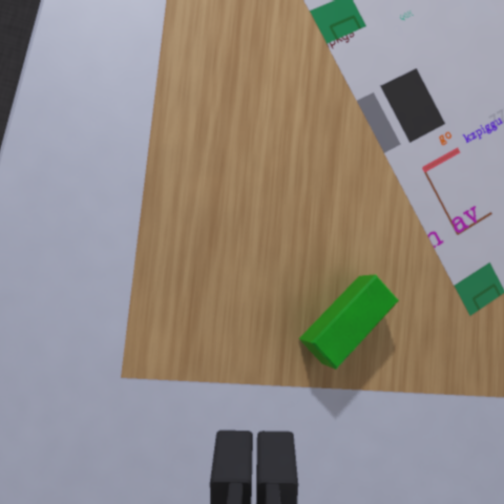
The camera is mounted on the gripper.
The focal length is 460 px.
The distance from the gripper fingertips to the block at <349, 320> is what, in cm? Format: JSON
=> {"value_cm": 11.0}
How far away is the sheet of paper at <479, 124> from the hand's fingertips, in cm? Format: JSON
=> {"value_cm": 23.1}
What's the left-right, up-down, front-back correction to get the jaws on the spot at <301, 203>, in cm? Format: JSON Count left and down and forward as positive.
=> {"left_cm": -2.2, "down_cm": -2.9, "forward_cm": 13.9}
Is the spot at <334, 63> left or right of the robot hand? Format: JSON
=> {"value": "right"}
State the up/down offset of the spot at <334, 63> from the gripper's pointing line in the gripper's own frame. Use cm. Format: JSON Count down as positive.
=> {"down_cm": -9.8}
